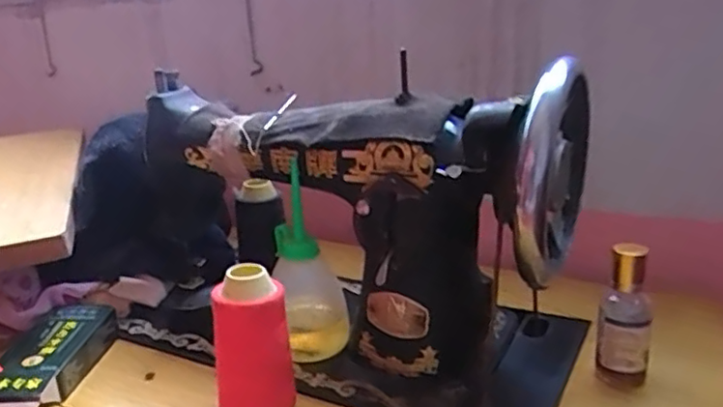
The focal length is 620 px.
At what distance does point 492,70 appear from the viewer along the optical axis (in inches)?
24.02

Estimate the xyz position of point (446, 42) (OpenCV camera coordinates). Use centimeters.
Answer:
(8.0, -15.6, 62.5)

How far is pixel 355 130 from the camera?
425mm

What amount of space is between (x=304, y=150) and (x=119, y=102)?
0.476 m

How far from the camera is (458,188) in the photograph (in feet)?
1.356

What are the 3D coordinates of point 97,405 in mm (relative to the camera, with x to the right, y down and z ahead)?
(-189, 144, 425)

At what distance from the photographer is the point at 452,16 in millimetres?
604

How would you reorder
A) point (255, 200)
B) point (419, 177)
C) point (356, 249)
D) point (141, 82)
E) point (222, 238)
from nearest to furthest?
point (419, 177) < point (255, 200) < point (222, 238) < point (356, 249) < point (141, 82)

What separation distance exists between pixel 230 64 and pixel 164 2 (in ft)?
0.373

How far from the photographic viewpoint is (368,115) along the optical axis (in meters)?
0.431

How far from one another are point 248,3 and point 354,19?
114 millimetres

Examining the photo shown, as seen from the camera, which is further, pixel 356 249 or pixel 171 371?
pixel 356 249

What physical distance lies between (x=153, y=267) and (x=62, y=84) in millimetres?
406

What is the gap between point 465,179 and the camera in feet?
1.323

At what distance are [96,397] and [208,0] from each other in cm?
45.4

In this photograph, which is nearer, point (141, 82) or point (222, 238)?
point (222, 238)

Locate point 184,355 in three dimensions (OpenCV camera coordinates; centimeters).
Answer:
(-14.4, 12.3, 48.9)

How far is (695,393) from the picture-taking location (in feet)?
1.363

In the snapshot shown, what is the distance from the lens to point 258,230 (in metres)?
0.572

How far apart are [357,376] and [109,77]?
0.559 meters

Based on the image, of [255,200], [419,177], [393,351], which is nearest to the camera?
[419,177]

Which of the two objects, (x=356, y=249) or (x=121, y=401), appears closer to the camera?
(x=121, y=401)

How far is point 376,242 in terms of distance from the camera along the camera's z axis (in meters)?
0.421
